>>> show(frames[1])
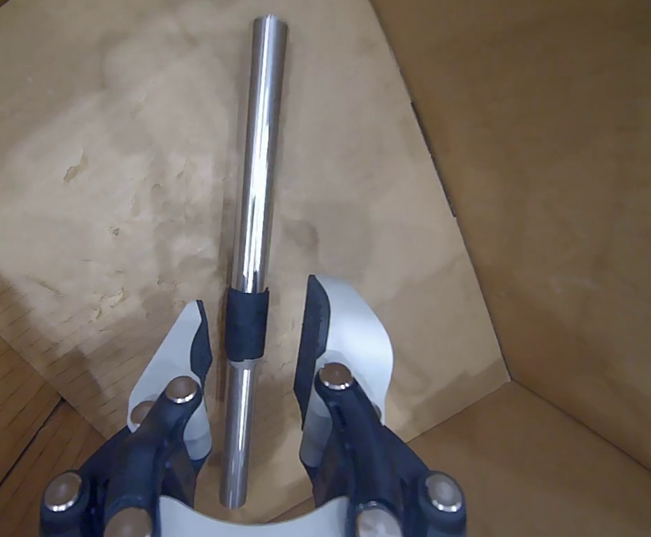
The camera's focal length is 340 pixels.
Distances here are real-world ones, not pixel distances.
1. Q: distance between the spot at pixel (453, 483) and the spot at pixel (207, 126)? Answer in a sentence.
Measured in 3D, the distance from the spot at pixel (453, 483) to the spot at pixel (207, 126) is 15.0 cm.
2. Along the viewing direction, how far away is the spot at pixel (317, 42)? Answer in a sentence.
Looking through the camera, the spot at pixel (317, 42) is about 14.9 cm away.
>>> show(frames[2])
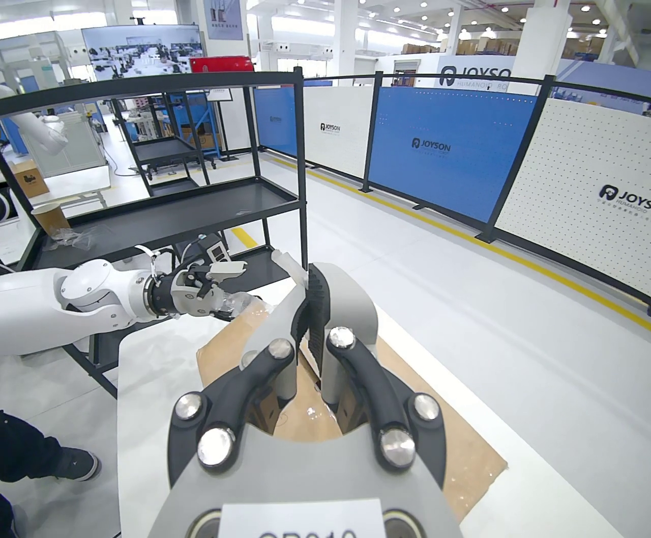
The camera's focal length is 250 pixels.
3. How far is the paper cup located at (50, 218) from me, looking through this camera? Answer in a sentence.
The estimated depth of the paper cup located at (50, 218) from the camera is 65.5 cm.
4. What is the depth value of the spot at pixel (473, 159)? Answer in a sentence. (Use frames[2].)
By my estimate, the spot at pixel (473, 159) is 187.3 cm from the camera.
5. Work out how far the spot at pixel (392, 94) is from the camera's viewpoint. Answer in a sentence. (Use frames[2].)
By my estimate, the spot at pixel (392, 94) is 216.0 cm from the camera.
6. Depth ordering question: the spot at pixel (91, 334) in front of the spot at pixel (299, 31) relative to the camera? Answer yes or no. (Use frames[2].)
yes
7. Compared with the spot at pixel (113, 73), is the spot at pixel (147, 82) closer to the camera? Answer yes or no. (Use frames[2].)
yes
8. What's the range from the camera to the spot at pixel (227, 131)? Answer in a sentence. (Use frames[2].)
Looking through the camera, the spot at pixel (227, 131) is about 378.1 cm away.
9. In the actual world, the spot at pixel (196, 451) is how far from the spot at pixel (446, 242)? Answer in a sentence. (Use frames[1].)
A straight line from the spot at pixel (196, 451) to the spot at pixel (446, 242) would be 15.9 cm long.
